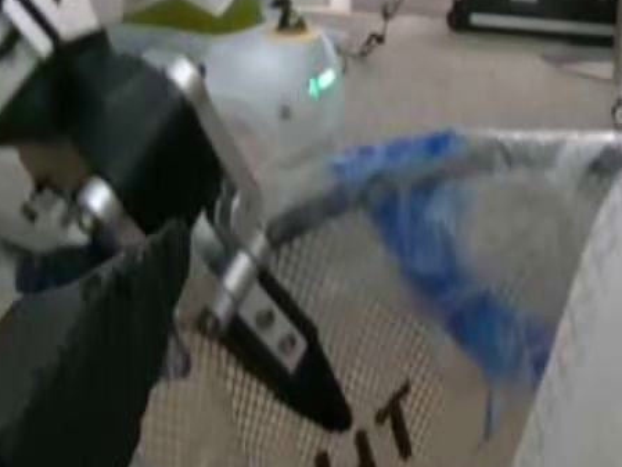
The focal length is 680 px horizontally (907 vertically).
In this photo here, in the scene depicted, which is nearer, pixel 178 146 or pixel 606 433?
pixel 606 433

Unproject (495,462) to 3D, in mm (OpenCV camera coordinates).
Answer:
(70, 65, 247)

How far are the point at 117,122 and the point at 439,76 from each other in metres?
1.84

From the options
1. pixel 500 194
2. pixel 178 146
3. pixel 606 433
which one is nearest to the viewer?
pixel 606 433

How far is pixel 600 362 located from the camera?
0.14 meters

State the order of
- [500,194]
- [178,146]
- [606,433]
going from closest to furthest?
[606,433], [178,146], [500,194]

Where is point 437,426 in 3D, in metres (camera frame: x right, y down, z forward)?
(0.048, 0.054, 0.247)

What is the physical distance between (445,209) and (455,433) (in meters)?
0.07

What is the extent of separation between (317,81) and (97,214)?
0.86m

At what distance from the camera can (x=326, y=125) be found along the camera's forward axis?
3.430 feet

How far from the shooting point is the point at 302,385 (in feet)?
0.78

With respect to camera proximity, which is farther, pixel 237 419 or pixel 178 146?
pixel 237 419

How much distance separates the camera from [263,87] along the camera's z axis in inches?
37.48

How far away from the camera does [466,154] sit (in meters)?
0.22

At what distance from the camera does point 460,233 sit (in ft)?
0.74

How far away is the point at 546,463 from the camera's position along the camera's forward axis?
0.14 metres

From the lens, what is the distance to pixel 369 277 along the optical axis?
0.23 metres

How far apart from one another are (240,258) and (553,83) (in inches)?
72.82

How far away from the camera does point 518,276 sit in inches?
8.82

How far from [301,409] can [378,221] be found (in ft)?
0.19

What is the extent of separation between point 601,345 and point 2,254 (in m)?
1.06

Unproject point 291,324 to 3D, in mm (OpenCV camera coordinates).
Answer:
(-5, 23, 233)

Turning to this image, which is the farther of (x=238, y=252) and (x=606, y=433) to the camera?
(x=238, y=252)
